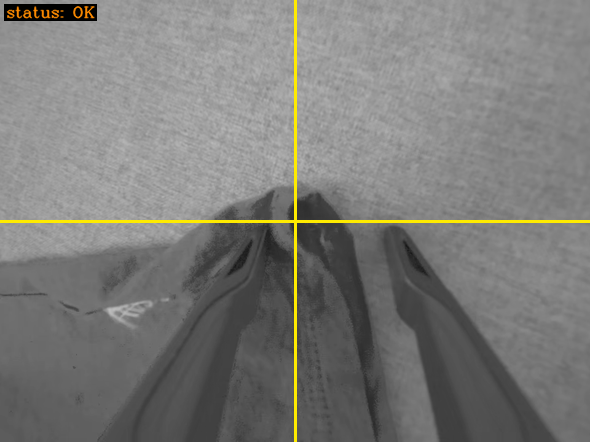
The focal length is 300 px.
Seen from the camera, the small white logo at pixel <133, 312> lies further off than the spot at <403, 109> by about 1.0 in.
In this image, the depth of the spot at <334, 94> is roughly 3.7 in.
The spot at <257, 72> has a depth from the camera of 4.0 in.
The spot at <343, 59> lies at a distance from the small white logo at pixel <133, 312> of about 4.6 in.
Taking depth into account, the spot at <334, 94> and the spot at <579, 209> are 3.2 in apart.
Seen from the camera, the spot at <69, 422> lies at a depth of 5.0 in.
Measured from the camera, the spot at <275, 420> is 4.0 in away.
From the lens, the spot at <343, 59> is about 3.7 in away.
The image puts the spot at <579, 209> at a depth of 3.0 in.
